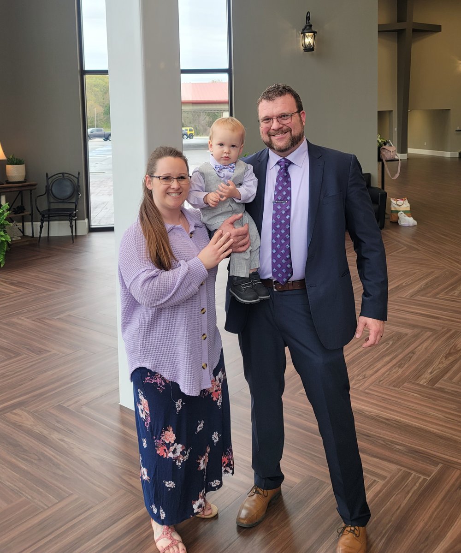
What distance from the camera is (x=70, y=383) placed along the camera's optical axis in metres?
3.94

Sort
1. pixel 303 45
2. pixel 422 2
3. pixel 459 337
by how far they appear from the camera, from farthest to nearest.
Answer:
1. pixel 422 2
2. pixel 303 45
3. pixel 459 337

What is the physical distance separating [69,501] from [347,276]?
63.2 inches

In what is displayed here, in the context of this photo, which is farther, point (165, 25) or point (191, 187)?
point (165, 25)

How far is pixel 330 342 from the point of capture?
2.20 metres

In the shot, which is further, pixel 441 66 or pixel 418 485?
pixel 441 66

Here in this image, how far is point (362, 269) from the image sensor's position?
7.51ft

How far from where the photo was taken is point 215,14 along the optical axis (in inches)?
360

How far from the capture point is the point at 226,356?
433 cm

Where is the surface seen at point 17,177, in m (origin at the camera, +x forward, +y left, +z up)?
(8.74, 3.12, 1.46)

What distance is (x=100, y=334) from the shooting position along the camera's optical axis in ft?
16.0

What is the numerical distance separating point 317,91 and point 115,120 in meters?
6.43

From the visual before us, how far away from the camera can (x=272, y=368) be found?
2402 mm

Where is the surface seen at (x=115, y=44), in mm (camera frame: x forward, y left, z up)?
(3205, 617, 1248)

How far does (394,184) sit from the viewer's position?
1367cm

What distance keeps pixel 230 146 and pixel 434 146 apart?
881 inches

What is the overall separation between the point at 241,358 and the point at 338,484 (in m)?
2.10

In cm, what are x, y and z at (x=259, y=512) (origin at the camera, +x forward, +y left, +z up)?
(250, -12, -99)

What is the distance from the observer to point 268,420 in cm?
249

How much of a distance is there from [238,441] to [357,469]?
101 cm

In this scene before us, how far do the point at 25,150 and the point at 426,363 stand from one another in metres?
7.17

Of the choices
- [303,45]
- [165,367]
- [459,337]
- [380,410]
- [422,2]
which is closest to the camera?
[165,367]

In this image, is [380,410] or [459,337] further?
[459,337]
